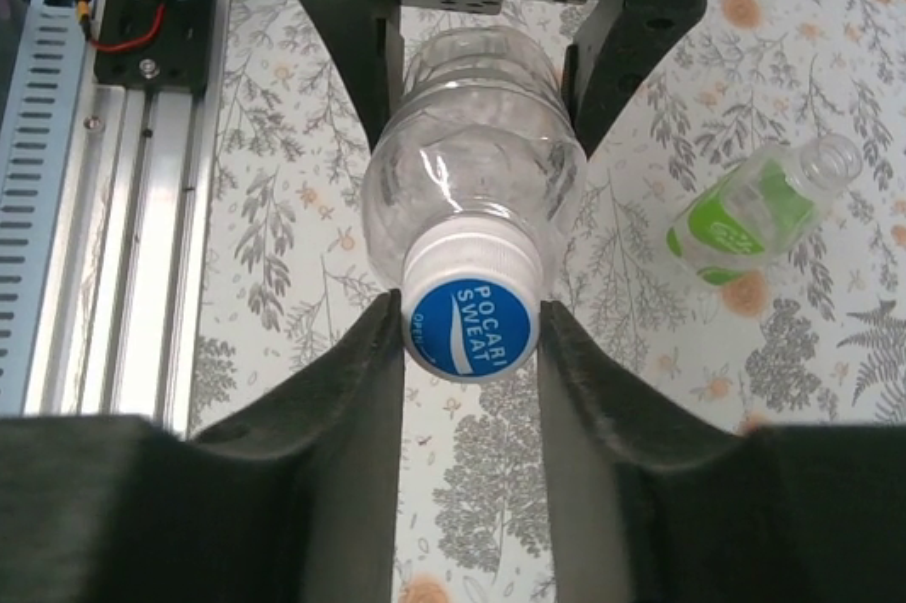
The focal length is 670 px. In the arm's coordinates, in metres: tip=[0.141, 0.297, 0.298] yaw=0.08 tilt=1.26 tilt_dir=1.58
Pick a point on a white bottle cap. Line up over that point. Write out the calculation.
White bottle cap: at (473, 272)
Where the gripper would land: (474, 314)
Offset right in the picture ~ -0.005 m
Offset up in the picture ~ 0.002 m
Picture right, in the arm's axes = (cos(yaw), sin(yaw)) = (cos(0.08), sin(0.08)) = (0.997, 0.080)
Picture up, in the arm's axes = (-sin(yaw), cos(yaw)) = (-0.080, 0.997)
Move = offset right * picture right + offset up * picture up = -0.005 * (0.997, 0.080) + 0.002 * (-0.080, 0.997) = (-0.005, 0.002) m
Target = tip + move = (0.141, 0.297) + (-0.005, 0.002) = (0.136, 0.299) m
Distance to move = sqrt((-0.005)**2 + 0.002**2) = 0.005 m
Lined up before the move (within 0.02 m)? 0.005 < 0.02, so yes
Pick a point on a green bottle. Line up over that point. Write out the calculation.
Green bottle: at (779, 192)
Where the gripper would land: (474, 314)
Offset right in the picture ~ 0.208 m
Offset up in the picture ~ 0.123 m
Picture right, in the arm's axes = (cos(yaw), sin(yaw)) = (cos(0.08), sin(0.08)) = (0.997, 0.080)
Picture up, in the arm's axes = (-sin(yaw), cos(yaw)) = (-0.080, 0.997)
Move = offset right * picture right + offset up * picture up = 0.208 * (0.997, 0.080) + 0.123 * (-0.080, 0.997) = (0.198, 0.139) m
Target = tip + move = (0.141, 0.297) + (0.198, 0.139) = (0.339, 0.436) m
Distance to move = sqrt(0.198**2 + 0.139**2) = 0.242 m
Lined up before the move (within 0.02 m)? 0.242 >= 0.02, so no
